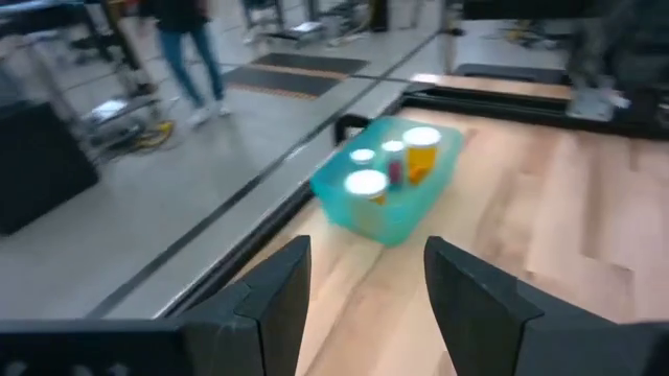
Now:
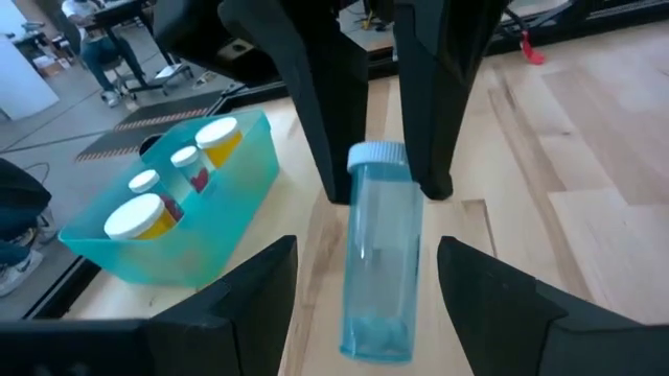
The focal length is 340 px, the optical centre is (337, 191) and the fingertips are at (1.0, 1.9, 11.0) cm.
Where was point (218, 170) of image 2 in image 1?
[428, 173]
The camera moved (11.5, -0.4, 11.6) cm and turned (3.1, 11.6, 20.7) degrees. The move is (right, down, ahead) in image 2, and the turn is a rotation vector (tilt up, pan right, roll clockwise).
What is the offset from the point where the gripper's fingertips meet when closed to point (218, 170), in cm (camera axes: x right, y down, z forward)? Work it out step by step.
Match in image 1: (428, 173)
Lens distortion: small
Without the rotation = (428, 173) rotated by (-3.1, -11.6, -20.7) degrees = (350, 173)
Disparity in x = 350 - 218 = 132 px
Pixels from centre = 350 - 337 = 13 px
Depth = (focal length * move right - pixels from centre * move ahead) / disparity = (340 * 11.5 - 13 * 11.6) / 132 = (3910 - 150.8) / 132 = 3759.2 / 132 = 28.5 cm
Right of the camera = (x - centre x) * depth / focal length = (218 - 337) * 28.5 / 340 = -10.0 cm
Down from the camera = (y - centre y) * depth / focal length = (170 - 191) * 28.5 / 340 = -1.8 cm
Offset = (right, down, depth) - fingertips = (-10.0, -1.8, 28.5) - (1.0, 1.9, 11.0) = (-11.0, -3.7, 17.5) cm
Between the fingers? no
